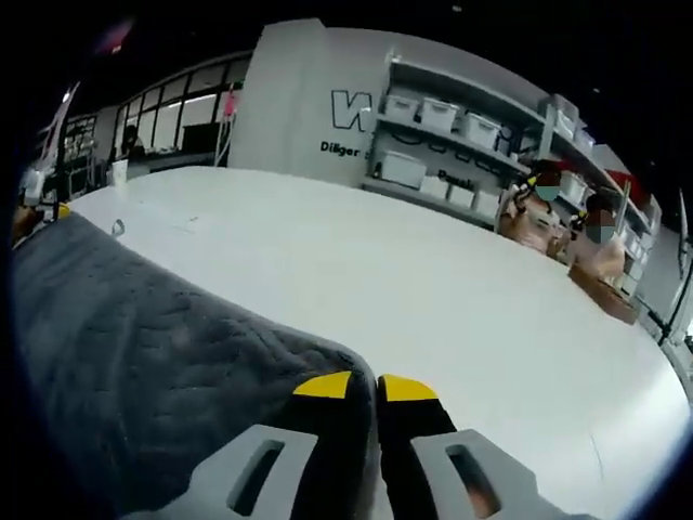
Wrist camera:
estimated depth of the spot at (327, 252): 264 mm
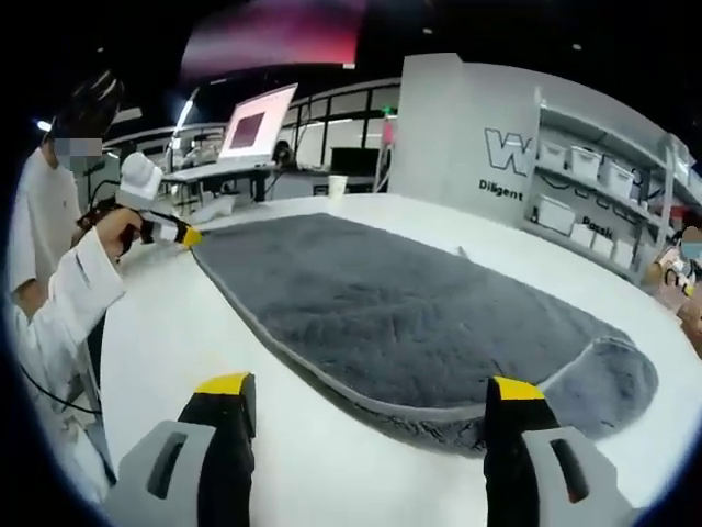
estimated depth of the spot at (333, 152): 3846 mm
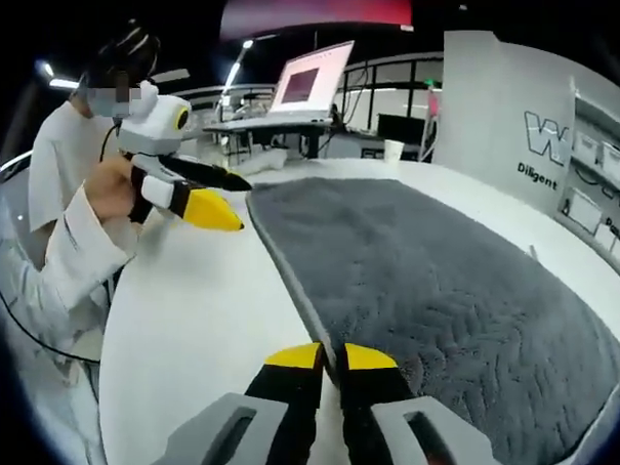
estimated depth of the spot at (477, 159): 1905 mm
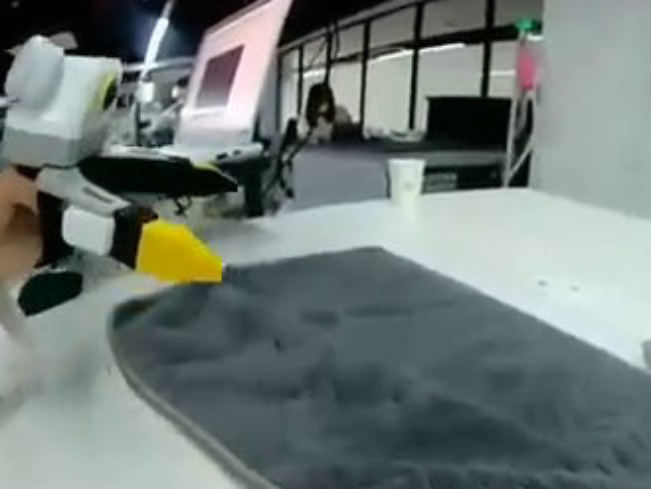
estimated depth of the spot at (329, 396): 239 mm
